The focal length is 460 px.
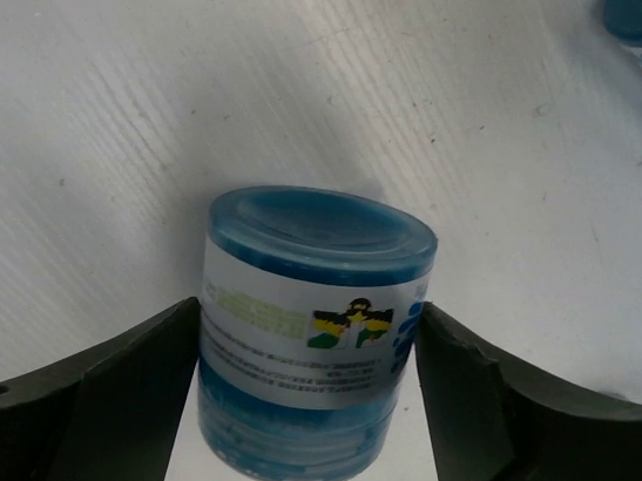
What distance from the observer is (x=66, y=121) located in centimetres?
14.5

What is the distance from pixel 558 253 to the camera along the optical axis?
0.181 metres

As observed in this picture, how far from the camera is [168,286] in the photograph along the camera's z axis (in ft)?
0.554

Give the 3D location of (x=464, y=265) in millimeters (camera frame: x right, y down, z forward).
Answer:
(56, 10, 178)

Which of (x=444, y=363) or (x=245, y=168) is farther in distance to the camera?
(x=245, y=168)

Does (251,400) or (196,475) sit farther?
(196,475)

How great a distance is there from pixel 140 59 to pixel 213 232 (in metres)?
0.066

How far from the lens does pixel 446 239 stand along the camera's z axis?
0.174 metres

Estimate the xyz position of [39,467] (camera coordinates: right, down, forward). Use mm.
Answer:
(-41, 33, 65)

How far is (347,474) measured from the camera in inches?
5.16

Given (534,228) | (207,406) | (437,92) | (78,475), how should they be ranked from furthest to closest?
(534,228), (437,92), (207,406), (78,475)

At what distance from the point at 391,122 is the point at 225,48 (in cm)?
5.8

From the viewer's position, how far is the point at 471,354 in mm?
95

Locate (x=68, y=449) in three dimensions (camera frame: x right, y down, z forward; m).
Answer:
(-0.041, 0.034, 0.073)

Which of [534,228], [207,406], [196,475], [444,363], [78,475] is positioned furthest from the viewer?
[196,475]

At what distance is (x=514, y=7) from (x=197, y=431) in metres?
0.199

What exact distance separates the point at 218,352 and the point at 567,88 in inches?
5.64

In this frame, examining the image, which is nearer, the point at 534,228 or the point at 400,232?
the point at 400,232

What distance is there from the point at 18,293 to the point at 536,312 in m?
0.201

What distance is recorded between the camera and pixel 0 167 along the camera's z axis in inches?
5.83

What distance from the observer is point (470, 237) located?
17.5 cm

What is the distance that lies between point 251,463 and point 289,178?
90 mm

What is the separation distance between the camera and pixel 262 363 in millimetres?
112
